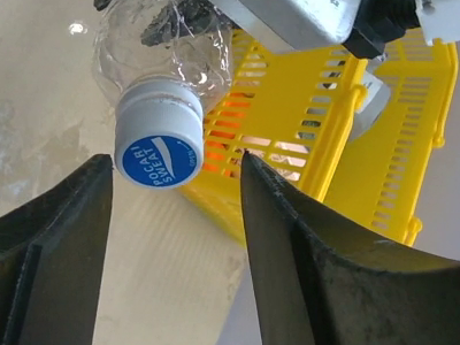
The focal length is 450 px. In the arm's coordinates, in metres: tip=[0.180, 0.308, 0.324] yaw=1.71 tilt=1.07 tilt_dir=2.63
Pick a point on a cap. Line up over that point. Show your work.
Cap: at (176, 171)
Where the gripper would land: (168, 162)
Error right in the picture ≈ 0.005 m
Error up in the picture ≈ -0.004 m
Picture right, in the arm's axes = (cos(yaw), sin(yaw)) = (cos(1.71), sin(1.71)) = (-0.139, 0.990)
Picture up, in the arm's axes = (-sin(yaw), cos(yaw)) = (-0.990, -0.139)
Move = error right · picture right + error up · picture up = 0.005 · (-0.139, 0.990) + (-0.004) · (-0.990, -0.139) = (0.003, 0.006) m
Target = tip + move = (0.180, 0.308) + (0.003, 0.006) = (0.183, 0.314) m
Length of the move = √(0.003² + 0.006²) = 0.007 m
Lined up before the move (within 0.02 m)? 0.007 < 0.02, so yes
